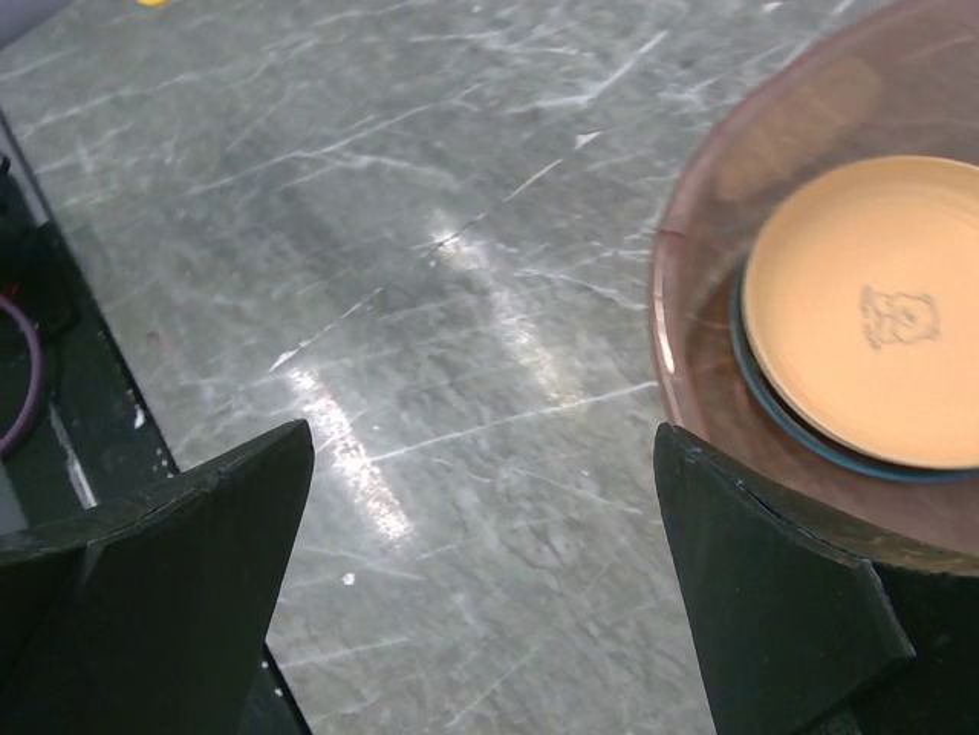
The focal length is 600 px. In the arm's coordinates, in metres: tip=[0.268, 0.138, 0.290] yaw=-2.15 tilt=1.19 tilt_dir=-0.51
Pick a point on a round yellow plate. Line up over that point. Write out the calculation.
Round yellow plate: at (861, 294)
Spot straight below the gripper: (558, 515)
Offset right in the image ≈ 0.201 m
Offset up in the image ≈ 0.135 m
Image right, in the arm's axes = (cos(yaw), sin(yaw)) = (cos(-2.15), sin(-2.15)) = (-0.547, -0.837)
Image up, in the arm's axes = (-sin(yaw), cos(yaw)) = (0.837, -0.547)
Move = offset right × image right + offset up × image up = 0.201 × (-0.547, -0.837) + 0.135 × (0.837, -0.547) = (0.003, -0.242) m
New position = tip + move = (0.268, 0.138) + (0.003, -0.242) = (0.271, -0.104) m
Length of the move = √(0.003² + (-0.242)²) = 0.242 m
Already lined up (within 0.02 m)? 0.242 ≥ 0.02, so no
